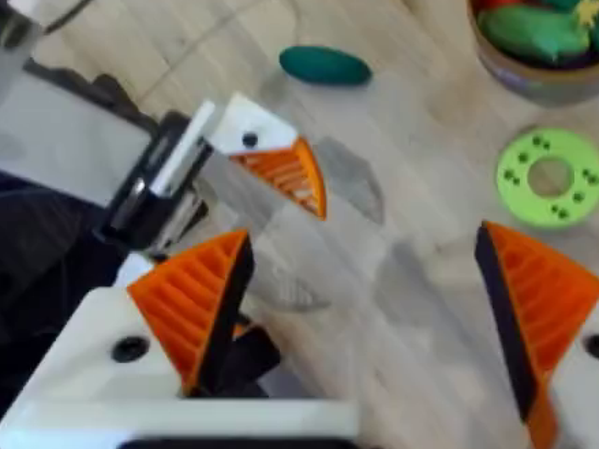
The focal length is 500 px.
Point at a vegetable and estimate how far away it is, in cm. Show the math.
Pixel: (325, 66)
Opposite edges: (278, 62), (370, 69)
Span in pixels = sqrt((370 - 278)^2 + (69 - 62)^2) = 92 px
Real span: about 9.2 cm
Depth = focal length * real span / span in pixels = 500 * 9.2 / 92 = 50.0 cm
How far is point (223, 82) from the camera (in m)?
0.53
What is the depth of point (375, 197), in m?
0.49
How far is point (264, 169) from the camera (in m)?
0.34
